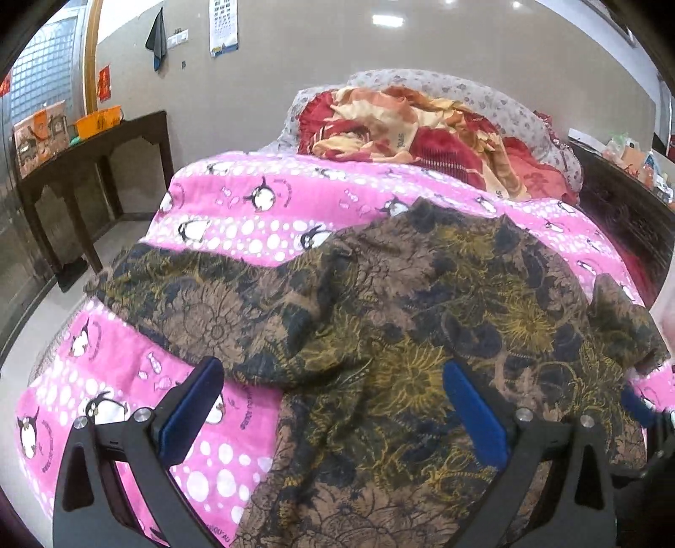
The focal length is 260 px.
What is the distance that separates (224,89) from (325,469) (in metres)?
1.571

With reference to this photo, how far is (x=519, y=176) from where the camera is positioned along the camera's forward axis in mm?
688

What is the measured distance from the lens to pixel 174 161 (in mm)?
1343

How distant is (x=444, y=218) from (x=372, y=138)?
42.4 centimetres

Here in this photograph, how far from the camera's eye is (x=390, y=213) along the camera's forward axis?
0.330 m

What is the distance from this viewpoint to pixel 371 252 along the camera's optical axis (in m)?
0.306

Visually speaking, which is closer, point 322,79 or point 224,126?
point 322,79

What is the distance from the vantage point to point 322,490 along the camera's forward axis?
134 mm

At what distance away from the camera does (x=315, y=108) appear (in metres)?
0.696

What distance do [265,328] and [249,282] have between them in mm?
87

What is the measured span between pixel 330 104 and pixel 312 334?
72.0 centimetres

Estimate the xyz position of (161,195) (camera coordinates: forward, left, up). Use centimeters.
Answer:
(147.6, 122.7, 61.8)

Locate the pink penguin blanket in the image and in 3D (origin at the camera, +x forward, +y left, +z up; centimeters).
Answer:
(236,219), at (33.8, 13.6, 8.7)

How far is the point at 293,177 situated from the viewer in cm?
34.6

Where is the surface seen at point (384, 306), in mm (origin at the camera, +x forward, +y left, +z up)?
(255, -50, -24)

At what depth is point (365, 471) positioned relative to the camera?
13.5cm

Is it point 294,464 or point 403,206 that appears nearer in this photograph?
point 294,464

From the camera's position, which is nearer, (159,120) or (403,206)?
(403,206)

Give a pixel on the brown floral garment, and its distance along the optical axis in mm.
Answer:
(379,320), 243 mm
